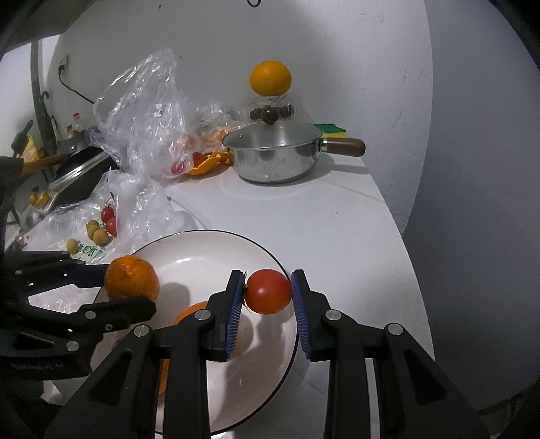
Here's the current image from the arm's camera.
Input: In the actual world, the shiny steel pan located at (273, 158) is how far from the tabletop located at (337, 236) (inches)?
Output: 5.4 in.
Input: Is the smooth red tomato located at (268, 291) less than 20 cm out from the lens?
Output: Yes.
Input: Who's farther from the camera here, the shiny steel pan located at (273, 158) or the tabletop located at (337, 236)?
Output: The shiny steel pan.
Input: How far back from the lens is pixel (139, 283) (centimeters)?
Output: 11.7 cm.
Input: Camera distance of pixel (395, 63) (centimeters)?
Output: 36.1 cm.
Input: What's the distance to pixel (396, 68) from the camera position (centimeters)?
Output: 37.0 cm.
